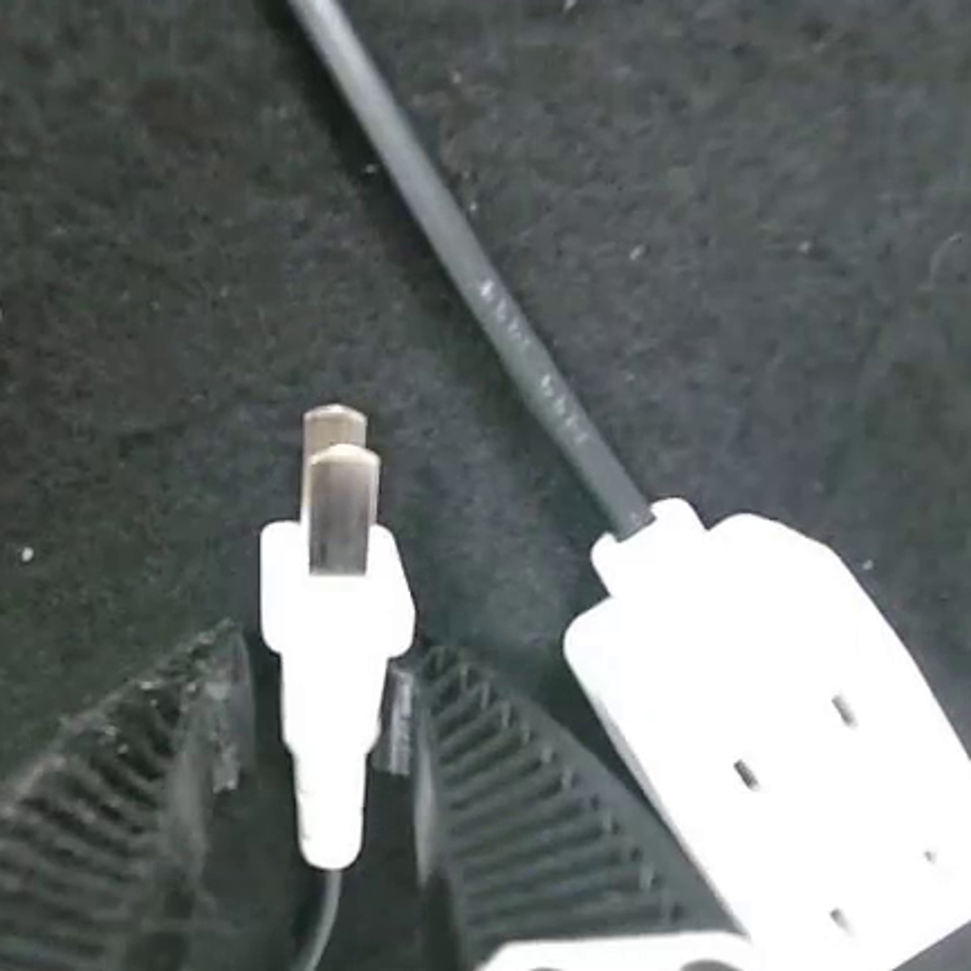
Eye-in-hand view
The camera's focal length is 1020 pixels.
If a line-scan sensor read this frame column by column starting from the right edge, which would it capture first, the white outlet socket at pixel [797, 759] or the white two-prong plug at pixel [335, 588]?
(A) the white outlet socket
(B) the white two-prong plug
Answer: A
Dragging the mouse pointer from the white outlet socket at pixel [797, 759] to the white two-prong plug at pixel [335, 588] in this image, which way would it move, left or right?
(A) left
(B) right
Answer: A
